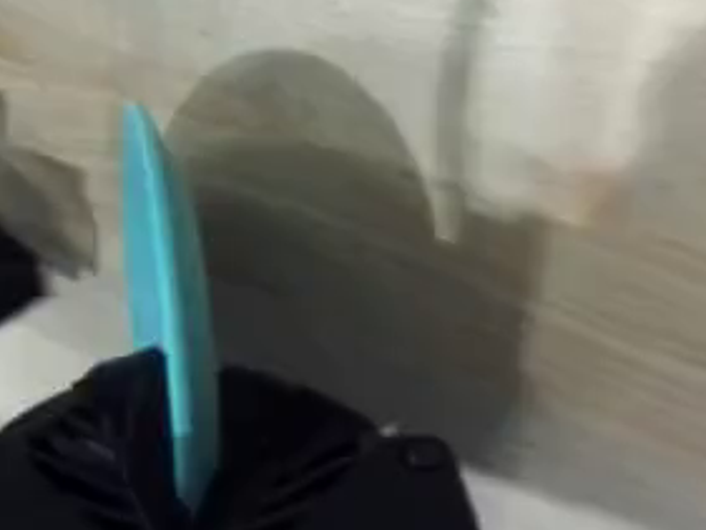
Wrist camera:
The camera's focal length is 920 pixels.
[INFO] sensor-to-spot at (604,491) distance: 22.8 cm
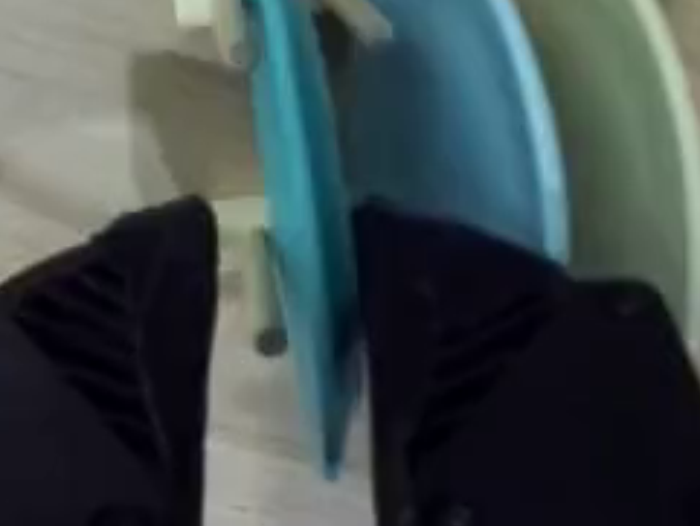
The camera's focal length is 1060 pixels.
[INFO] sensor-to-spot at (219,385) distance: 31.6 cm
